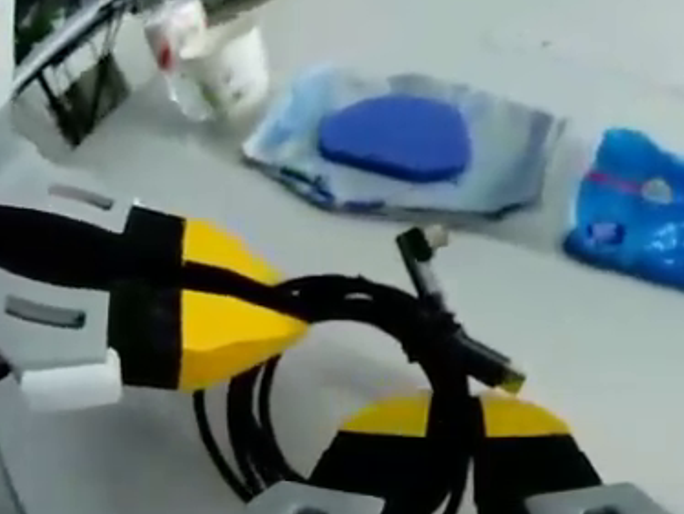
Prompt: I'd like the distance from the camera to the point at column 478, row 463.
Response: ~7.0 cm.

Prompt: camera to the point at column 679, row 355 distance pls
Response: ~12.6 cm.

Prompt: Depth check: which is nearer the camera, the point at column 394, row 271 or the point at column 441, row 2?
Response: The point at column 394, row 271.

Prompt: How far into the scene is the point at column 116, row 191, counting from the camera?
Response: ~33.0 cm.

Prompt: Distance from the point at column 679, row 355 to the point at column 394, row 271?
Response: ~15.2 cm.

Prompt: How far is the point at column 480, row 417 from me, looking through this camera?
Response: ~8.6 cm.

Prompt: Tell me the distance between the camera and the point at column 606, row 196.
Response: ~16.8 cm.

